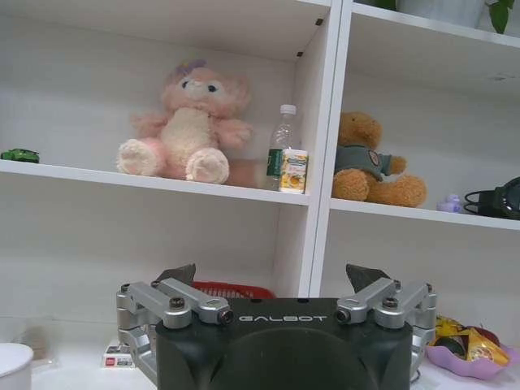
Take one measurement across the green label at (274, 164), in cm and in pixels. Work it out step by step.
True size: about 5.3 cm
Edge pixels: (273, 175), (276, 149)
Size in pixels = sqrt((276 - 273)^2 + (175 - 149)^2) = 26 px
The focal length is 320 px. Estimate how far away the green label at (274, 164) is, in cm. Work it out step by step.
Distance from the camera = focal length * true size / size in pixels = 320 * 5.3 / 26 = 65.2 cm
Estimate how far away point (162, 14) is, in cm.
62.1
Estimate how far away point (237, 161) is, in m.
0.731
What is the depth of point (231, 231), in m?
0.771
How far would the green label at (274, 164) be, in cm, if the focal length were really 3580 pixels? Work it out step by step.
Distance from the camera = focal length * true size / size in pixels = 3580 * 5.3 / 26 = 729.8 cm
